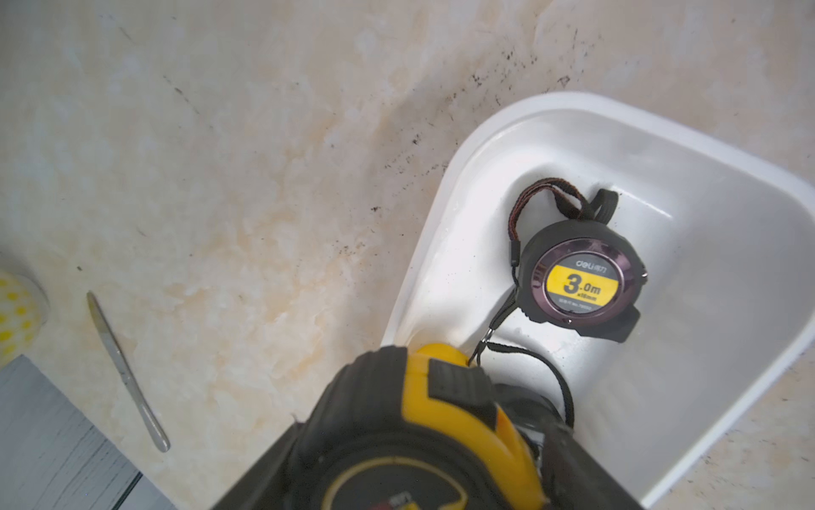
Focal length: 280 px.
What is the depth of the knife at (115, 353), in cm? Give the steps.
True size ≈ 18.1 cm
Endpoints: (86, 296), (166, 451)
Size in pixels = √((166 - 86)² + (451 - 296)²) = 174 px
Depth = focal length · true size / size in pixels = 280 · 18.1 / 174 = 29.1 cm
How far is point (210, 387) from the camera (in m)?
0.286
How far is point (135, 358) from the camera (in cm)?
29.6
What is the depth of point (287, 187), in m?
0.208
